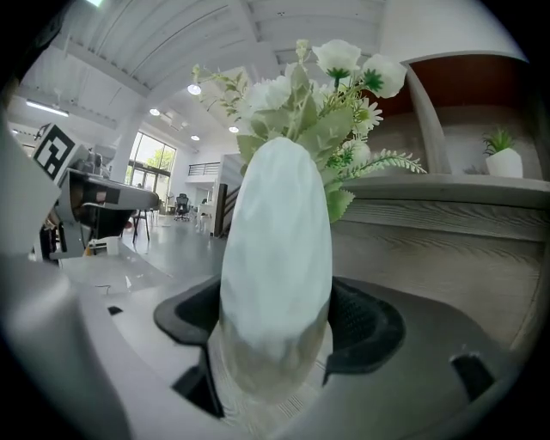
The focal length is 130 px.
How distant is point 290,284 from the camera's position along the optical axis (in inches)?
2.07

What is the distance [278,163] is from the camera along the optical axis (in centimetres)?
6.4

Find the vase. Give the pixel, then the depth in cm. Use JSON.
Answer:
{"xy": [277, 259], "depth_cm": 5.5}

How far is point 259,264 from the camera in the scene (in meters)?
0.055

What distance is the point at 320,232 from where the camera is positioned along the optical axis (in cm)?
6.1

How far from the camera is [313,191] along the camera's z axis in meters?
0.063

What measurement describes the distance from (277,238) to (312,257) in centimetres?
1.9

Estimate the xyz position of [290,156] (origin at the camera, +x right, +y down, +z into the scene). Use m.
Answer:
(0.008, -0.032, 0.065)

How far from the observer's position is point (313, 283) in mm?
55

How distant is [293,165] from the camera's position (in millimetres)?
64

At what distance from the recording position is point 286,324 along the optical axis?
5.0cm

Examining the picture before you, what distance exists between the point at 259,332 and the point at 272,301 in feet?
0.061

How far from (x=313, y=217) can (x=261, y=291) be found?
0.041m

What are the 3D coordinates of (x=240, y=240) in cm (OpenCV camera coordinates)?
(-1.7, 1.1, 6.1)

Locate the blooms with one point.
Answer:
[326, 87]

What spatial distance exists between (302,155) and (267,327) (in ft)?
0.290
